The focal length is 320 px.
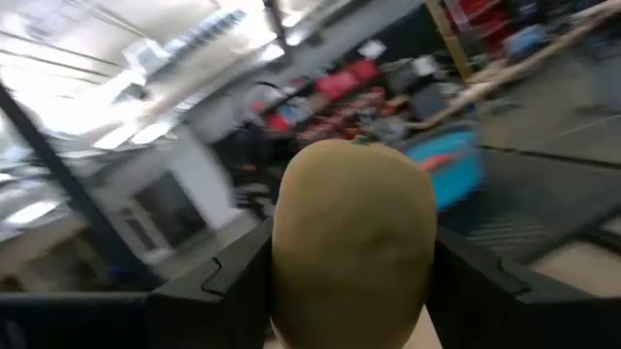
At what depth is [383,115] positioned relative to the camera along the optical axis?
7.203 feet

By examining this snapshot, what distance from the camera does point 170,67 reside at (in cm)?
393.1

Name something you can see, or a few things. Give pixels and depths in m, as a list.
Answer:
- olive-green oval fruit (351, 246): 0.082 m

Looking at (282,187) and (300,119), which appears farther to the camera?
(300,119)

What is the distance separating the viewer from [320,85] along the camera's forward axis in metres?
2.135

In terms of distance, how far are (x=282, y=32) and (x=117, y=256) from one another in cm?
407.8

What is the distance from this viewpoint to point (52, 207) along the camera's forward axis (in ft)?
12.927

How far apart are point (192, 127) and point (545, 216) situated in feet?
15.445

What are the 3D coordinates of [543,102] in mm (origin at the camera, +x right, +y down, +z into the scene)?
(2491, -789, 3313)

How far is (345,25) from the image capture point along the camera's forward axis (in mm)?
4169

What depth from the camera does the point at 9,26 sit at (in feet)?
8.861

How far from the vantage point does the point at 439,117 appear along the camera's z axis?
82.05 inches

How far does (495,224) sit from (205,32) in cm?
412.3

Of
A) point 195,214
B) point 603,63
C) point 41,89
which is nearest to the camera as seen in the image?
point 603,63

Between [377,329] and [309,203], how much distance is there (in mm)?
39

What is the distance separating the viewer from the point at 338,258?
0.083m

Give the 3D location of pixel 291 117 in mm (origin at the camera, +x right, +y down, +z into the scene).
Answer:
(-146, -421, 2271)

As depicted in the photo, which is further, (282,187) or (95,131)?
(95,131)
